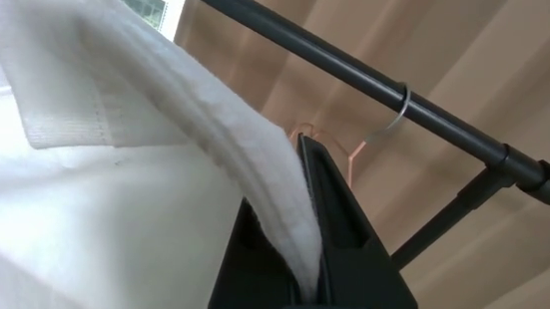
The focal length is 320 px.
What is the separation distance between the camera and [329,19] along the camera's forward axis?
51.0 centimetres

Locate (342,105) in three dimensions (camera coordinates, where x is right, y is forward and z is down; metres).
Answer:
(0.118, 0.566, -0.086)

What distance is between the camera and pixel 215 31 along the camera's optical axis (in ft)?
1.82

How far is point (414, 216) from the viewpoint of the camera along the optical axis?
62.8 cm

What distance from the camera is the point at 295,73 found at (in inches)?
22.07

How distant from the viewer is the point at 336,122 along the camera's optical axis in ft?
1.91

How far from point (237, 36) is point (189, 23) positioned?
0.09 m

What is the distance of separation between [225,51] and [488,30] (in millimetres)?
403

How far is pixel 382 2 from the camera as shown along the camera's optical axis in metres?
0.49

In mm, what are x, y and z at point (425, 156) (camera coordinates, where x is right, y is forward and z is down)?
(271, 586, 5)

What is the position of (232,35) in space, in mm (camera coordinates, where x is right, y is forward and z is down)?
(-74, 557, -205)

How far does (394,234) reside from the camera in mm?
661

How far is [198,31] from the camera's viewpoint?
565 mm

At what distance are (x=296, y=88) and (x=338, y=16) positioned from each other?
0.431 ft

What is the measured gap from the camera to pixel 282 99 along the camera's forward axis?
0.58 m
